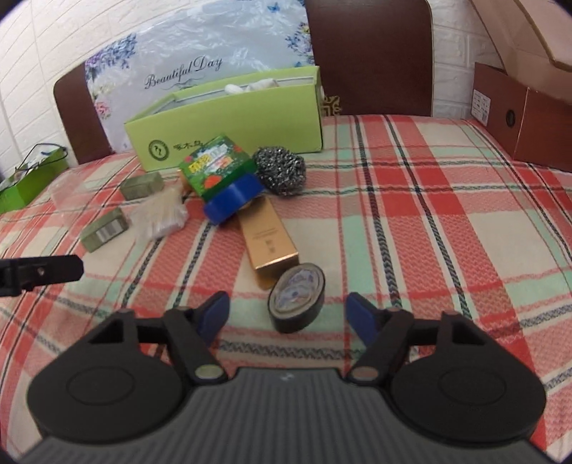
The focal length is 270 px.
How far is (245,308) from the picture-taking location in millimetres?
175

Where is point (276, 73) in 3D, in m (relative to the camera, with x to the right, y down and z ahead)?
(-0.018, -0.267, 0.388)

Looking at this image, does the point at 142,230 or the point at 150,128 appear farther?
the point at 150,128

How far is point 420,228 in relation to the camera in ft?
0.682

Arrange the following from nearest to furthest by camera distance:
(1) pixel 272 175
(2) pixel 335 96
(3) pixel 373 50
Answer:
(1) pixel 272 175 < (3) pixel 373 50 < (2) pixel 335 96

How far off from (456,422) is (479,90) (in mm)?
502

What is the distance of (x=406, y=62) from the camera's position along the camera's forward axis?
1.145 feet

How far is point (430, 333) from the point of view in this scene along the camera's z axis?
0.080 metres

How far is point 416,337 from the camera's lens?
81 millimetres

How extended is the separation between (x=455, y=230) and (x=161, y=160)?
1.258 ft

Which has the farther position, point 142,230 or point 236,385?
point 142,230

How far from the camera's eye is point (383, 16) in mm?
303

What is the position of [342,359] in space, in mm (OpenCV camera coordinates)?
(32, 74, 139)

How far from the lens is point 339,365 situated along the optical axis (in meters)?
0.137

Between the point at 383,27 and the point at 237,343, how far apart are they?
475mm

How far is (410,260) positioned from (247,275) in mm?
124

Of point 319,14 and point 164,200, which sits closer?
point 164,200

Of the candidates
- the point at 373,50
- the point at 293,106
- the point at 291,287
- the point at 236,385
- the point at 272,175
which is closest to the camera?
the point at 236,385

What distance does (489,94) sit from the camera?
0.290 meters

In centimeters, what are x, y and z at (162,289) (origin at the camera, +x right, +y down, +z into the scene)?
(-10.1, 4.6, 19.4)

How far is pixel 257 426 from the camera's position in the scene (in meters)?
0.040

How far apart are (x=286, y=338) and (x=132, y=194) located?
0.931 feet

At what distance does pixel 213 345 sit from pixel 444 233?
0.201 metres
